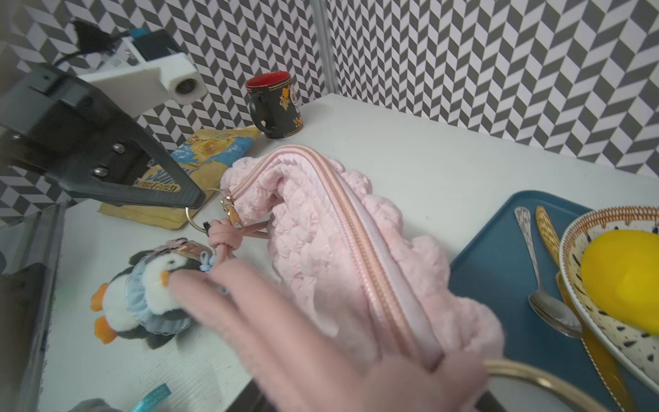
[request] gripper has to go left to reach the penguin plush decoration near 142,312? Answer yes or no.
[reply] yes
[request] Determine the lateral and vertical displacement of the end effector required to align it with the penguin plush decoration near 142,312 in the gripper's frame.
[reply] 18.1 cm left; 8.0 cm down
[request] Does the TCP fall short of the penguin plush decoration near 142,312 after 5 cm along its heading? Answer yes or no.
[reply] yes
